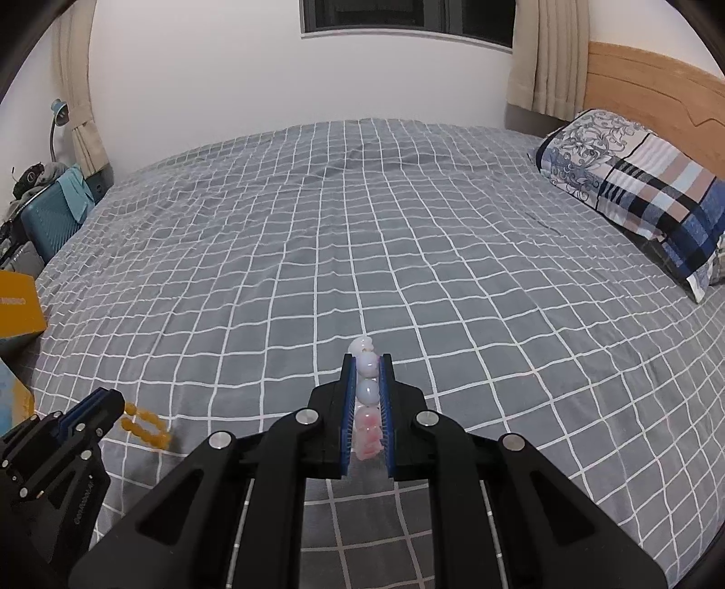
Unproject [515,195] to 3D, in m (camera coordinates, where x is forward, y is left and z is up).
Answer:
(0.553, -0.335, 0.232)

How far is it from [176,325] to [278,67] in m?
0.92

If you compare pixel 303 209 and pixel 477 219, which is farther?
pixel 303 209

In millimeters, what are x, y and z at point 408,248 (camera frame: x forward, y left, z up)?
(392, -54, 68)

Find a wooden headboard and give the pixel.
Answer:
(653,86)

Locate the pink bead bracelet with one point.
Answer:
(368, 394)

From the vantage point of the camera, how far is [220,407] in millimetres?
201

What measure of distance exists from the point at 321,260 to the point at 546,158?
0.73m

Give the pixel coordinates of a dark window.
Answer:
(408, 17)

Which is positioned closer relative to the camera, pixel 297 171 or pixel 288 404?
pixel 288 404

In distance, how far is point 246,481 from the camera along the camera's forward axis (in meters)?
0.06

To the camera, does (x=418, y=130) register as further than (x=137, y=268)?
Yes

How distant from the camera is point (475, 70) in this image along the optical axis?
0.74m

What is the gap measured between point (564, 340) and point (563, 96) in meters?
1.04

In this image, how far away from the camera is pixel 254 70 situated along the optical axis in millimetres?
669

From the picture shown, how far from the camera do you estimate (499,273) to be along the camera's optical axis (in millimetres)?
329

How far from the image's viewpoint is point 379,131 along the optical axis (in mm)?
763

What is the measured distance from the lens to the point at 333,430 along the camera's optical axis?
0.07 metres

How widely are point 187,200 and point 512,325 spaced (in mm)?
772

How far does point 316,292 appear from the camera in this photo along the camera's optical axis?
0.31 m
